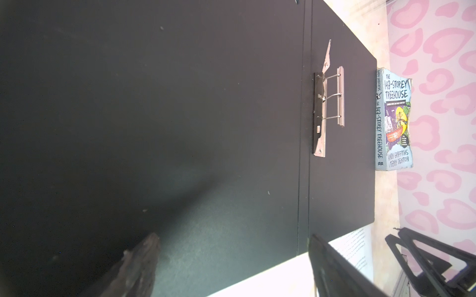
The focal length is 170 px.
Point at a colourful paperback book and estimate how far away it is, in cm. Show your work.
Pixel: (394, 158)
Opposite edges: (394, 73), (394, 169)
Size in pixels = 169 − 73 = 96 px
True size ≈ 19.4 cm
Distance from the camera = focal length × true size ÷ size in pixels = 170 × 19.4 ÷ 96 = 34.4 cm
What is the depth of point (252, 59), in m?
0.15
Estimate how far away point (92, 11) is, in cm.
8.4
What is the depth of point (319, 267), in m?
0.08
